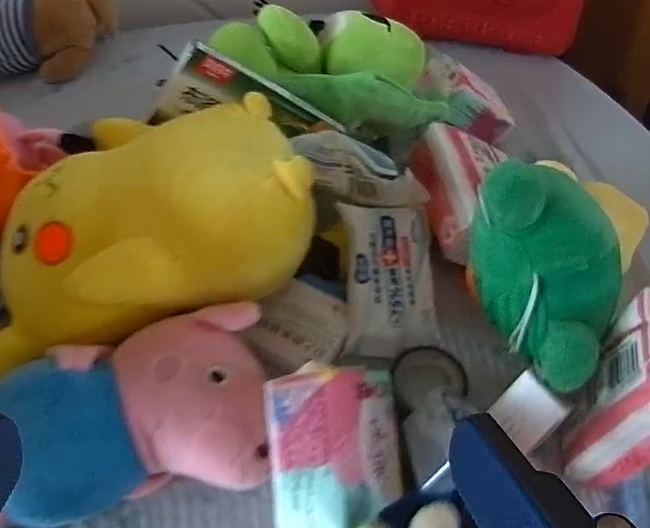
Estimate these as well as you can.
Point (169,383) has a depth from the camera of 10 inches.
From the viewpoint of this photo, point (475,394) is 14 inches away.
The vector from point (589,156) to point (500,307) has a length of 14 inches.
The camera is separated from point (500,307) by 11 inches.
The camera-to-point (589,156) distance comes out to 21 inches.
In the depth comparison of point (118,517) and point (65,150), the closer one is point (118,517).
